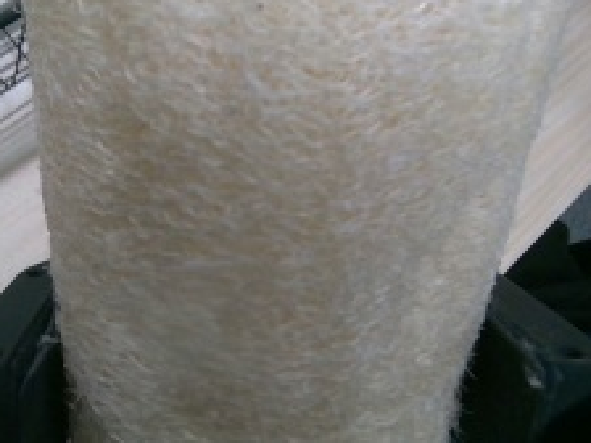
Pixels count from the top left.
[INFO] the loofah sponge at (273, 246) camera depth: 5.2 centimeters
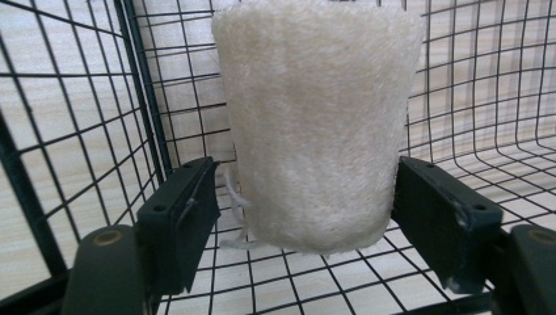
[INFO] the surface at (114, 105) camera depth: 12.5 centimeters
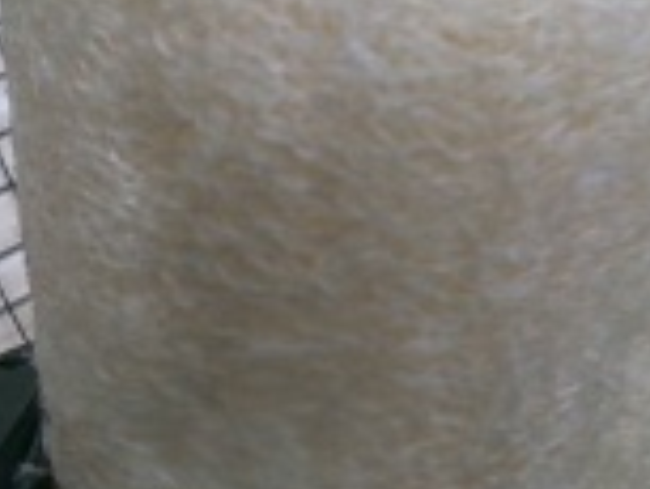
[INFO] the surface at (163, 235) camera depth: 5.3 centimeters
